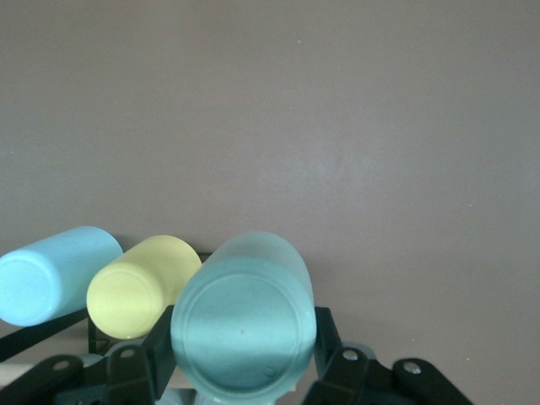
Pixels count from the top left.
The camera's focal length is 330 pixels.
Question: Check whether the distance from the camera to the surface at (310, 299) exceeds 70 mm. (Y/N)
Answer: Y

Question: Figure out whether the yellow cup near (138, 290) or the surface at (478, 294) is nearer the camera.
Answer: The yellow cup near (138, 290) sits closer.

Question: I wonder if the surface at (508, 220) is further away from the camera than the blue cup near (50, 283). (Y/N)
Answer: Y

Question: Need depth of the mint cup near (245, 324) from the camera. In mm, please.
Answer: Depth: 125 mm.

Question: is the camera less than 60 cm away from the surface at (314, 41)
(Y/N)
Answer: Y

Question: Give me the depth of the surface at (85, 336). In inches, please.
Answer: 15.6 in from the camera.

